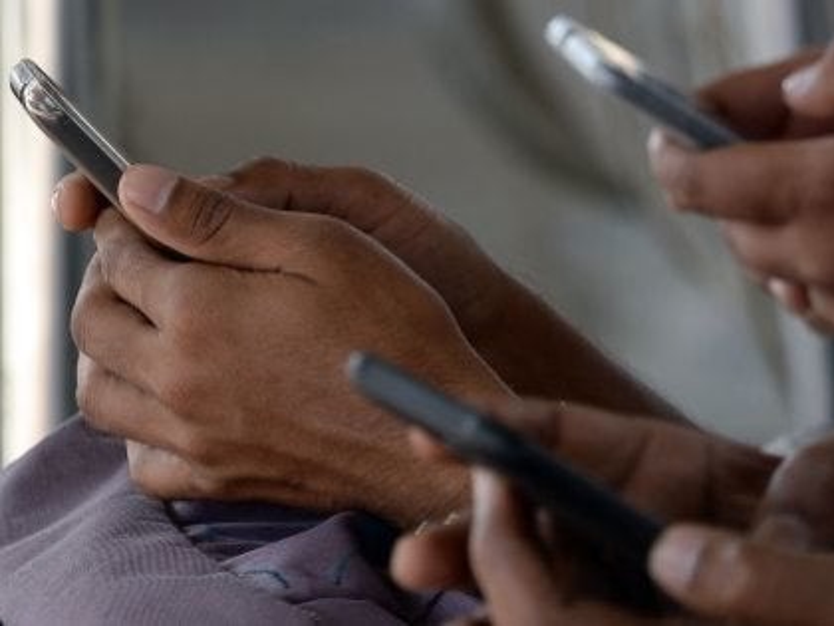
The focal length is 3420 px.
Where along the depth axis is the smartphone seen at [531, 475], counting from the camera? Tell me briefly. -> Looks like 105.2 centimeters.
